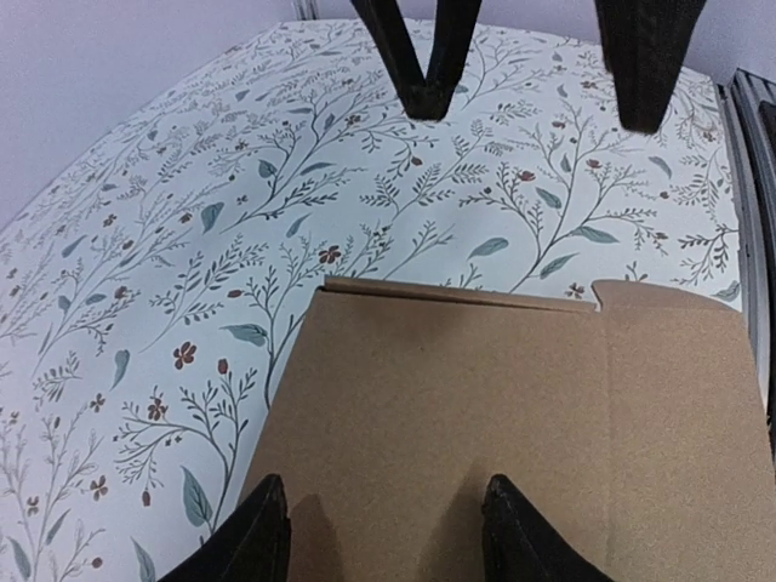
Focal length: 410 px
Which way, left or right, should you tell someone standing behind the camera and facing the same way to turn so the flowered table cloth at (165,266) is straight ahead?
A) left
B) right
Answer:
A) left
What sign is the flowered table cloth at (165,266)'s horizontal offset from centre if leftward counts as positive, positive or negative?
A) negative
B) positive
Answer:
B) positive
